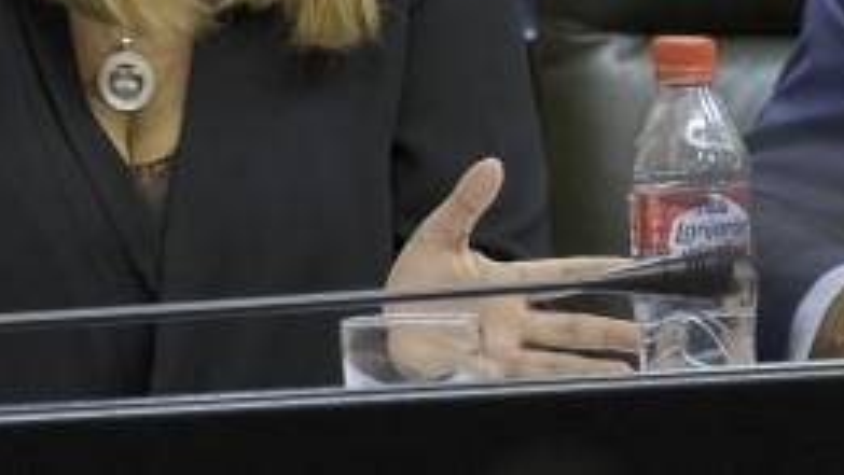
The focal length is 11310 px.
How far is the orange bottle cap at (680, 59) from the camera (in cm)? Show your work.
Endpoints: (650, 59), (717, 59)
Real size ≈ 3.0 cm
Size in the image = 717 - 650 = 67 px
Distance from the camera = focal length * real size / size in the image = 11310 * 3.0 / 67 = 506.4 cm
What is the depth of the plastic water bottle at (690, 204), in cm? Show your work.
Endpoints: (684, 35), (696, 369)
Real size ≈ 14.8 cm
Size in the image = sqrt((696 - 684)^2 + (369 - 35)^2) = 334 px
Distance from the camera = focal length * real size / size in the image = 11310 * 14.8 / 334 = 501.2 cm
